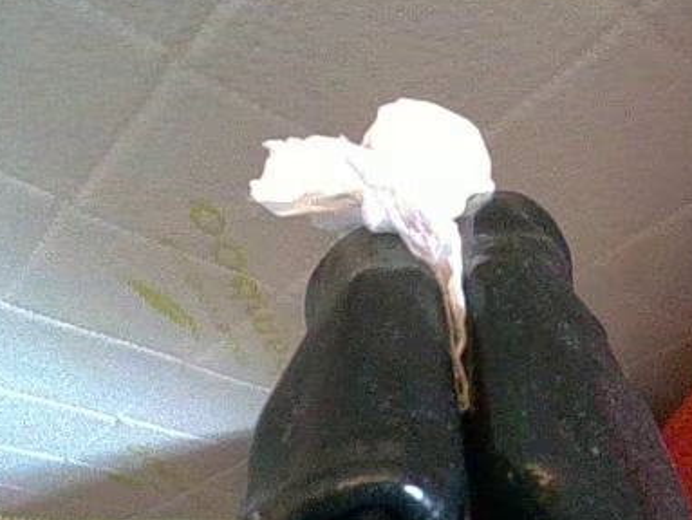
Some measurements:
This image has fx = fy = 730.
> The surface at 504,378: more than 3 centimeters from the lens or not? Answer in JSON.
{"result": true}
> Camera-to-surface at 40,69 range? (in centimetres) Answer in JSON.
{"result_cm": 26.4}
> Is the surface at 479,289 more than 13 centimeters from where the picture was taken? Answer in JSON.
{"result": false}
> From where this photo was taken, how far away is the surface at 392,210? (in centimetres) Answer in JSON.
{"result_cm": 8.2}
